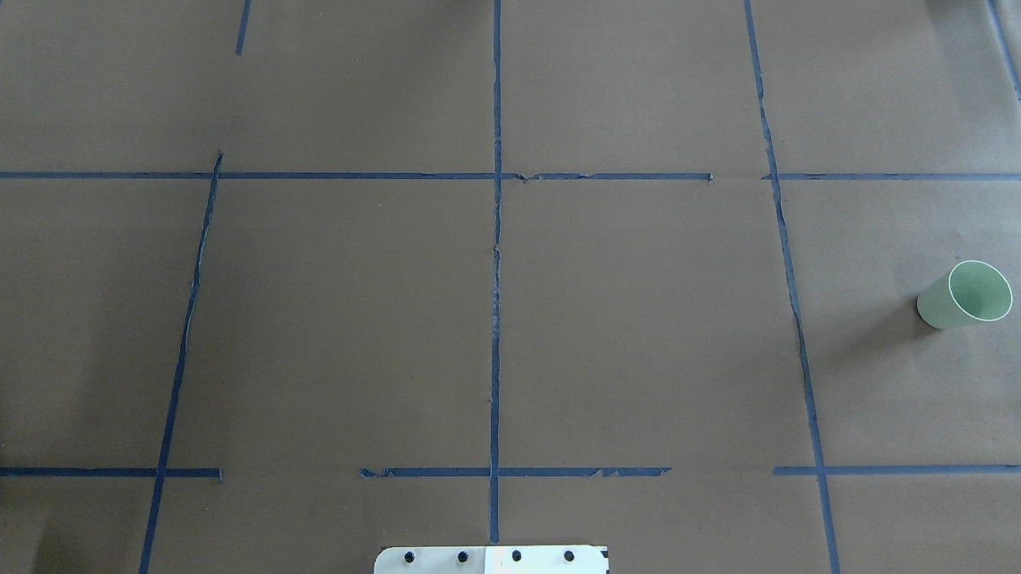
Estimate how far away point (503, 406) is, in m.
0.785
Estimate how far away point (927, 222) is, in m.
0.878
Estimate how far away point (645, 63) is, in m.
0.975
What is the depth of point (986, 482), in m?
0.762
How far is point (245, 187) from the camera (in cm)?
89.0
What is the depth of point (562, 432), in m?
0.774
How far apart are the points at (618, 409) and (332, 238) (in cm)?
44.4
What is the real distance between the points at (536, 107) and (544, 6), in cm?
19.3
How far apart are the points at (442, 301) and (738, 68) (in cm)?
58.3
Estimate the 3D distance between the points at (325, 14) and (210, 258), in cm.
42.4
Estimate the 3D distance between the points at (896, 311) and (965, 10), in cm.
55.0
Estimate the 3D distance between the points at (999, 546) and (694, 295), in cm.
44.9
